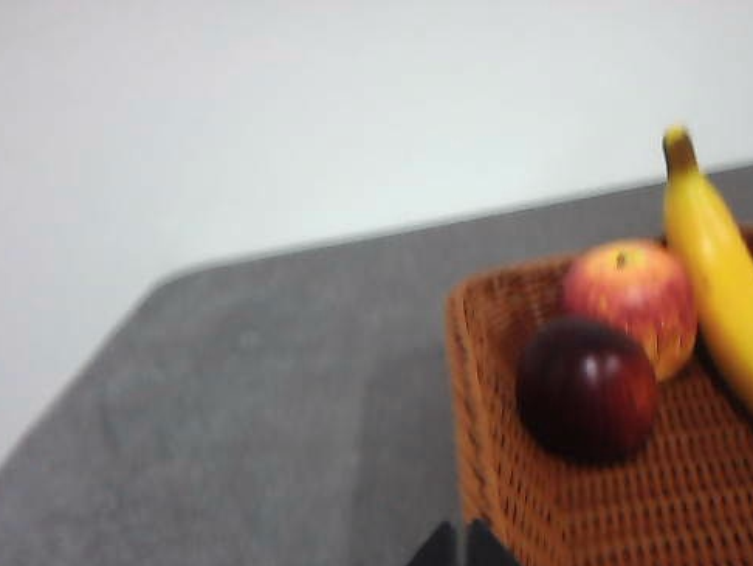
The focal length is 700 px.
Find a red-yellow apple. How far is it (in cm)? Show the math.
Location: (628, 286)
Edge pixels: (582, 254), (695, 339)
Span in pixels = sqrt((695 - 582)^2 + (339 - 254)^2) = 141 px
True span: about 7.1 cm
Distance = focal length * true span / span in pixels = 700 * 7.1 / 141 = 35.2 cm
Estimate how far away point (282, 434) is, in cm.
40.7
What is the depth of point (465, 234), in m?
0.67
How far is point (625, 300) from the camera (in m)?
0.34
